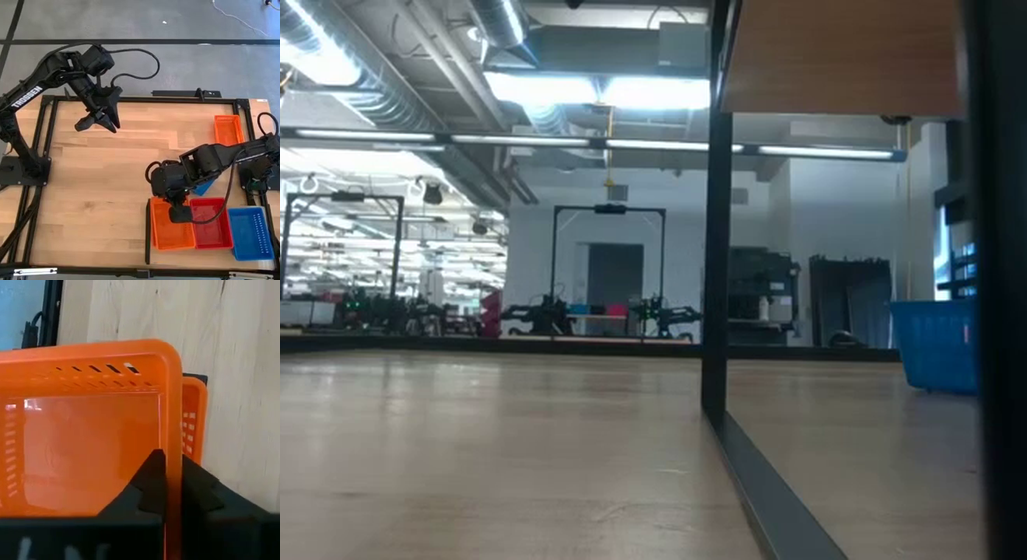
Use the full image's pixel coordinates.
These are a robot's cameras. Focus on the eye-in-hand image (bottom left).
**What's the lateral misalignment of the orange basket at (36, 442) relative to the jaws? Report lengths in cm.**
9.6 centimeters left.

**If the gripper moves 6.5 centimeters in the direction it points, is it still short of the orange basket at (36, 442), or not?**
Yes.

